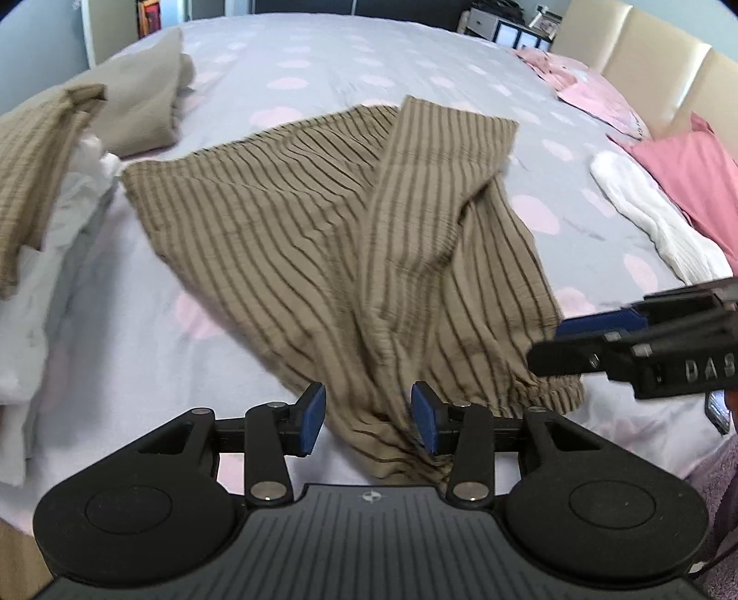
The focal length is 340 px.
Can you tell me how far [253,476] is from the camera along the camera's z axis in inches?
2.45

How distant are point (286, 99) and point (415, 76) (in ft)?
1.076

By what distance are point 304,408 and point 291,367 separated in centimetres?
11.6

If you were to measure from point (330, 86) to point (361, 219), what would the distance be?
0.406 metres

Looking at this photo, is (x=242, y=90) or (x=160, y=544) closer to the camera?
(x=160, y=544)

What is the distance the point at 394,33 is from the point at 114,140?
3.436 ft

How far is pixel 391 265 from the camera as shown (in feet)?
0.759

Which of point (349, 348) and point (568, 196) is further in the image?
point (568, 196)

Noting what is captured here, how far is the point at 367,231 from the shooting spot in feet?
0.808

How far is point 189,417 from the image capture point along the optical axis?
83mm

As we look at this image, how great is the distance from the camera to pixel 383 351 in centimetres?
19.6

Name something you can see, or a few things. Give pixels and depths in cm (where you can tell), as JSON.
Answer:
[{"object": "white garment", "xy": [655, 222], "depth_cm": 40.3}, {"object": "cream headboard", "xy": [646, 51]}, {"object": "bed cover", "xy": [323, 60], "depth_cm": 60.1}]

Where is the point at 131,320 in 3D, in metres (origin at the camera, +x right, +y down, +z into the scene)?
(-0.189, 0.013, 0.215)

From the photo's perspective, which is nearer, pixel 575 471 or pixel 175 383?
pixel 575 471

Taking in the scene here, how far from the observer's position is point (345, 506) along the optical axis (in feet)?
0.180

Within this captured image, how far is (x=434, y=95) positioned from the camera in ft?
1.838

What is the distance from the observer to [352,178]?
1.023 ft

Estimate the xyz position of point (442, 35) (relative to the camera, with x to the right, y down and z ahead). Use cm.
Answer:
(27.5, -110.0, 105.8)
